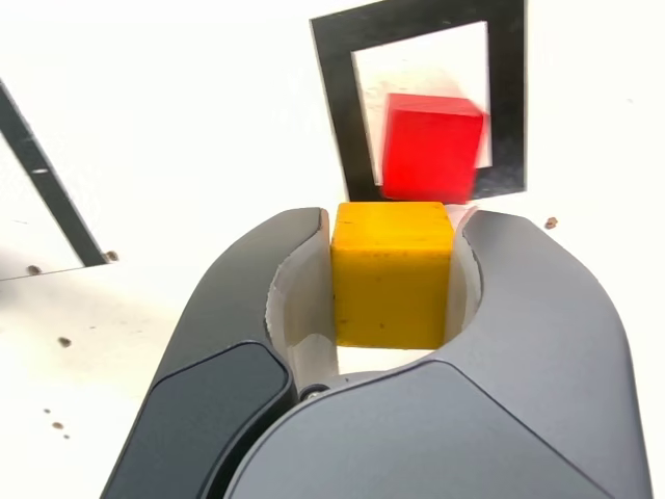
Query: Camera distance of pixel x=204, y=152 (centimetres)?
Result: Around 22.8 centimeters.
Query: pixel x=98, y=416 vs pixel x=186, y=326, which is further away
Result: Pixel x=98, y=416.
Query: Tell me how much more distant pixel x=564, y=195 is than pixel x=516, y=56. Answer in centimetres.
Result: Around 3.1 centimeters.
